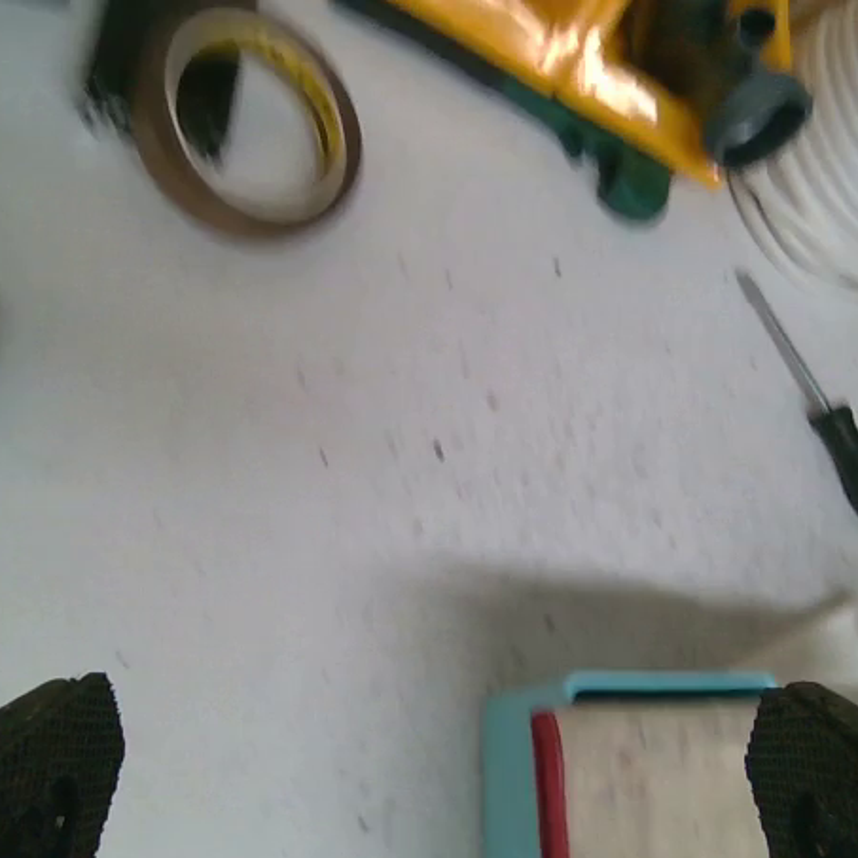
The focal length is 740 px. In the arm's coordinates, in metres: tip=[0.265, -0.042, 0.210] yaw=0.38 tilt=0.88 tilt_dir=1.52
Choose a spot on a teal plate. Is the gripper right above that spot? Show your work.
Teal plate: at (519, 796)
Spot straight below the gripper: (201, 717)
Offset right in the image ≈ 0.120 m
Offset up in the image ≈ -0.029 m
Image right, in the arm's axes = (cos(yaw), sin(yaw)) = (cos(0.38), sin(0.38)) = (0.929, 0.371)
Image up, in the arm's axes = (-sin(yaw), cos(yaw)) = (-0.371, 0.929)
Move = offset right × image right + offset up × image up = 0.120 × (0.929, 0.371) + (-0.029) × (-0.371, 0.929) = (0.122, 0.018) m
Target = tip + move = (0.265, -0.042) + (0.122, 0.018) = (0.387, -0.024) m
Length of the move = √(0.122² + 0.018²) = 0.123 m
Lined up (within 0.02 m)? 0.123 ≥ 0.02, so no
